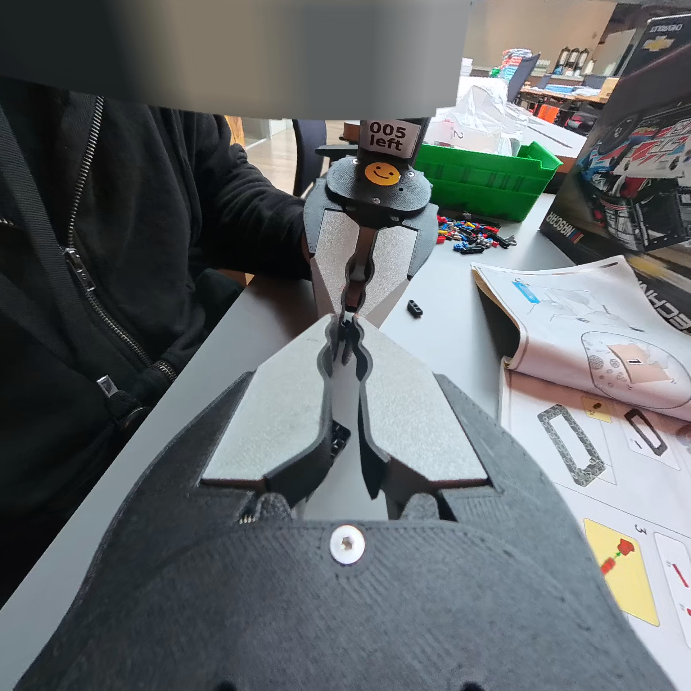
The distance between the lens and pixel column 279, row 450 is 7.0 centimetres.
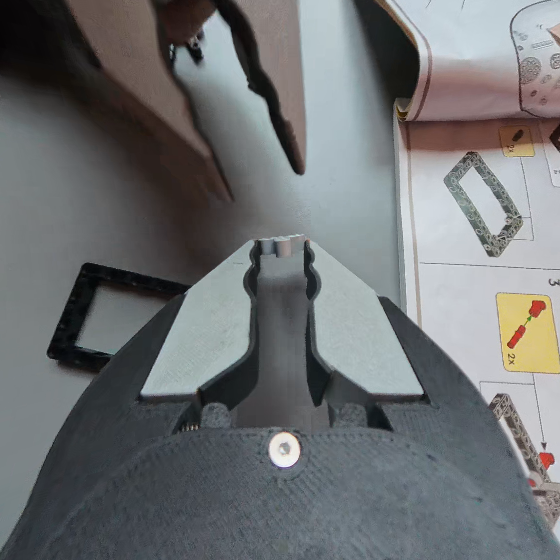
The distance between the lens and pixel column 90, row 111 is 18.9 centimetres.
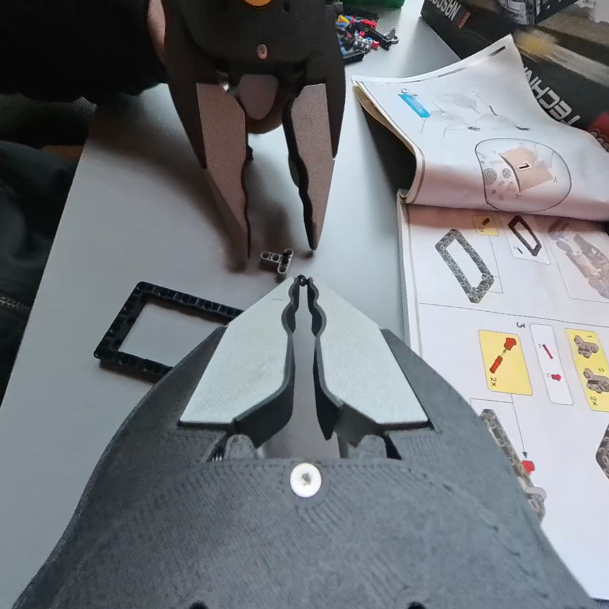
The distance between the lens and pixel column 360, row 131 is 27.5 centimetres.
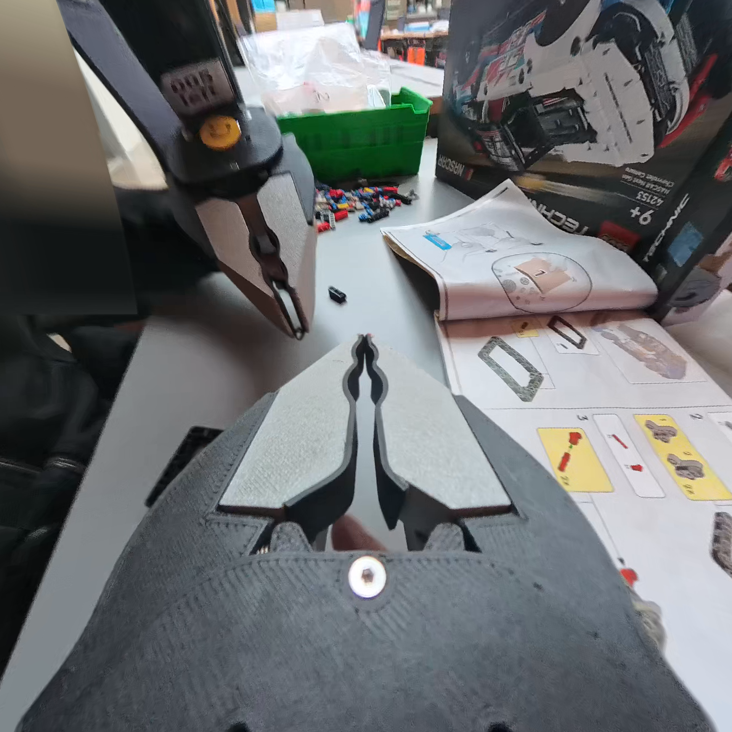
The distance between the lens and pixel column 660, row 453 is 19.3 centimetres.
